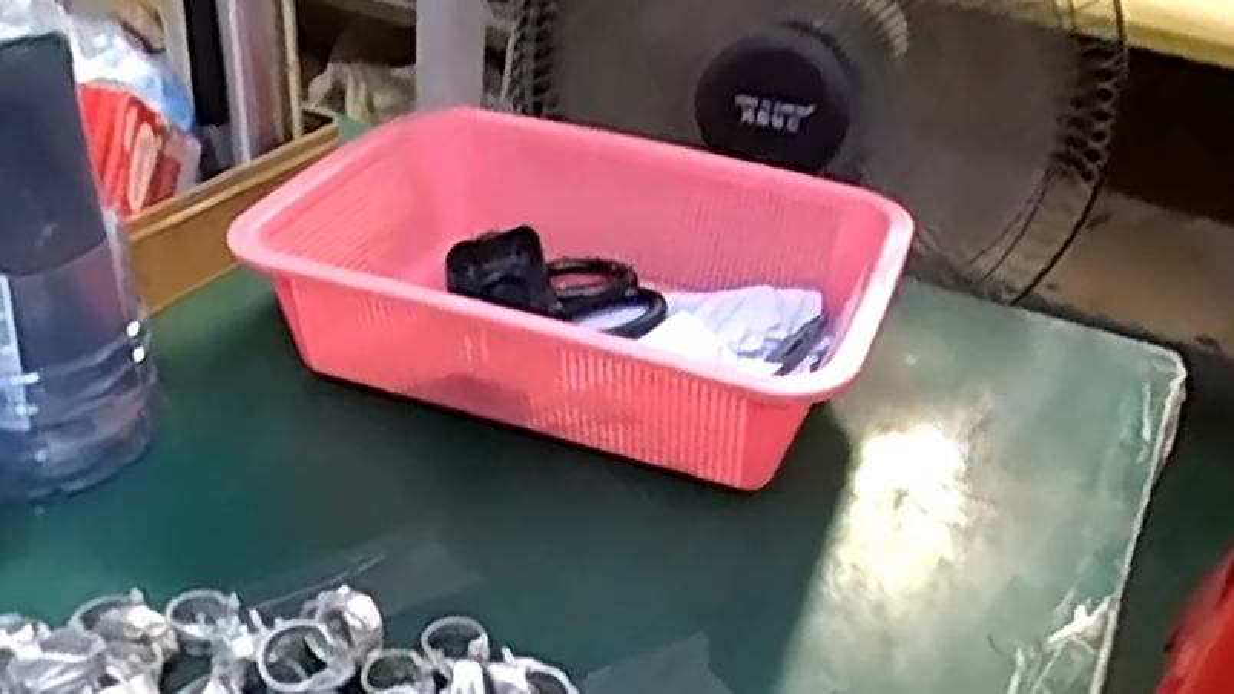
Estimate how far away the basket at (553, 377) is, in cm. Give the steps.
Opposite edges: (251, 205), (859, 374)
Physical span ≈ 32.2 cm
Span in the image = √((859 - 251)² + (374 - 205)²) = 631 px
Focal length ≈ 1230 px
Distance from the camera = focal length · physical span / span in the image = 1230 · 32.2 / 631 = 62.8 cm
